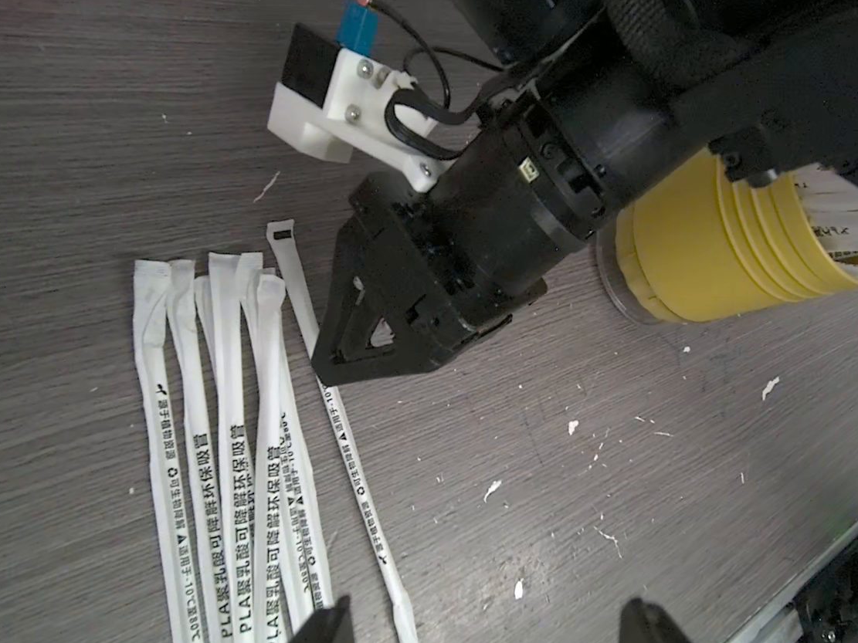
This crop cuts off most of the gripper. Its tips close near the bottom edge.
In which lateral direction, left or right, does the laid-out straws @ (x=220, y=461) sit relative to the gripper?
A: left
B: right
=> A
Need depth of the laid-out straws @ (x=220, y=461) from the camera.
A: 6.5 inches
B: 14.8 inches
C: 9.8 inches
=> C
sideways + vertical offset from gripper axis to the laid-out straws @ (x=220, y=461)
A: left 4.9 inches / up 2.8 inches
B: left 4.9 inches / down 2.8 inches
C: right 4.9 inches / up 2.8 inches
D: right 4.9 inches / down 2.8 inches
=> B
